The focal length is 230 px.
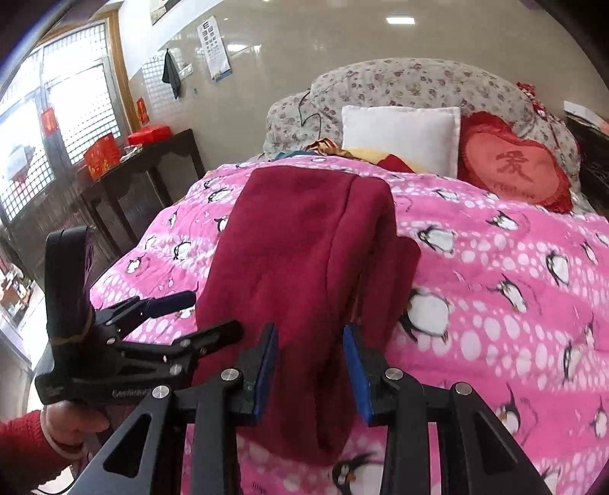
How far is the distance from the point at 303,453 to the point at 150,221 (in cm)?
265.6

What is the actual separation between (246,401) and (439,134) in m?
0.773

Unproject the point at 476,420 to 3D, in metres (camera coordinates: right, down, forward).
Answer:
(0.056, 0.049, 0.050)

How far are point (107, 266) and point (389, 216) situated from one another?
8.257 ft

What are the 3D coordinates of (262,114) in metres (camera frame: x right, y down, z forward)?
(-0.253, -0.908, 1.138)

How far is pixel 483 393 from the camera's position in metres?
0.118

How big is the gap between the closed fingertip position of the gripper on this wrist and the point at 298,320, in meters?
0.019

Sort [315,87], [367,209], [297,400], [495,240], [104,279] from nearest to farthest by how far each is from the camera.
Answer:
[297,400], [367,209], [495,240], [104,279], [315,87]

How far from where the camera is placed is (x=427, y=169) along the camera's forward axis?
564 millimetres

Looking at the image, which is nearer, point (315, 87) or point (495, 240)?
point (495, 240)

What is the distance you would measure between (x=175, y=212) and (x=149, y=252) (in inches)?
4.13

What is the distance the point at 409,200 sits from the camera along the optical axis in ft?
1.083

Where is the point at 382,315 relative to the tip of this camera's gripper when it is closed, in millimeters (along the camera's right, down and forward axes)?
(52, -5, 26)

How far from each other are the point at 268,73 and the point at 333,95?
0.549m

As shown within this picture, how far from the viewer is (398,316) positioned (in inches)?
6.72

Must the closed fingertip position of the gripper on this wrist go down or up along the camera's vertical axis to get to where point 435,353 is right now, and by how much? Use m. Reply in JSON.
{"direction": "down", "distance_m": 0.025}

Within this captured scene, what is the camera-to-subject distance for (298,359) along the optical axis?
0.139m

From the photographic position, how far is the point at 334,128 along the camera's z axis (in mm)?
760

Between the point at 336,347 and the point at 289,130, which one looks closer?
the point at 336,347

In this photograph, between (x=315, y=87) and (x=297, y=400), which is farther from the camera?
(x=315, y=87)

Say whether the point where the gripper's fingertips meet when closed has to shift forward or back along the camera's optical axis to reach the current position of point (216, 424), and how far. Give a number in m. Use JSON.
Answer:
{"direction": "back", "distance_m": 0.076}

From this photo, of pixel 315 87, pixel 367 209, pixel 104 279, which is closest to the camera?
pixel 367 209

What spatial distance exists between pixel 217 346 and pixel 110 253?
2417 millimetres

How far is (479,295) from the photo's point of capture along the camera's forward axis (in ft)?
0.578

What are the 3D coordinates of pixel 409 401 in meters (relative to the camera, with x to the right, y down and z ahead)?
(0.033, 0.041, 0.061)

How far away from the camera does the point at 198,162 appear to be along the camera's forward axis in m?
1.619

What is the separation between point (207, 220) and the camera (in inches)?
14.03
